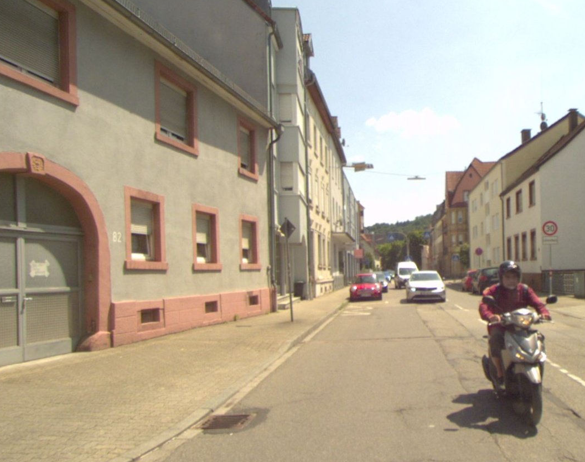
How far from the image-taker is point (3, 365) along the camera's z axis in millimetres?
9043

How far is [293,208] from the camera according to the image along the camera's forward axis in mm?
20701

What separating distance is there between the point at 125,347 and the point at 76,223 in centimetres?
261

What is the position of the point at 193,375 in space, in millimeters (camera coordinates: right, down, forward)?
(-1502, 2365, 8510)

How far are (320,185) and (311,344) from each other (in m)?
19.4

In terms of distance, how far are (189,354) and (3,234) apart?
143 inches

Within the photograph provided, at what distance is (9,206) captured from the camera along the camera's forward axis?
939 cm

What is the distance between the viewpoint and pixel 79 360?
10.2 meters

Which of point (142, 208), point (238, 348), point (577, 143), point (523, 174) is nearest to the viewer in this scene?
point (238, 348)

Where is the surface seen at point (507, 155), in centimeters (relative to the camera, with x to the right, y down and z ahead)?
(1642, -575, 3606)

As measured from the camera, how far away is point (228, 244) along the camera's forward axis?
15.5m

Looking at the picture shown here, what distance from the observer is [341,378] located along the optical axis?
7.70 metres

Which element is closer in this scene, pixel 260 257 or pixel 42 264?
pixel 42 264

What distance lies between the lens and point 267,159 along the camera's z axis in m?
18.5

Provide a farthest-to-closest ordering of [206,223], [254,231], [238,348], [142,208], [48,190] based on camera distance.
[254,231] > [206,223] > [142,208] > [238,348] > [48,190]

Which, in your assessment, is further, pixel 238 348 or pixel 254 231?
pixel 254 231

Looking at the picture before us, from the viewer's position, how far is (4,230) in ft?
30.5

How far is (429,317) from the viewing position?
1555cm

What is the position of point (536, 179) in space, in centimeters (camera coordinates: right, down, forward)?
(1408, -299, 2694)

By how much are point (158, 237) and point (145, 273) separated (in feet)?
3.29

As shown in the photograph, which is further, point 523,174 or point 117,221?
point 523,174

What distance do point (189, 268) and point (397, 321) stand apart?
712cm

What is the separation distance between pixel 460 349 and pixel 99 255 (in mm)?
7256
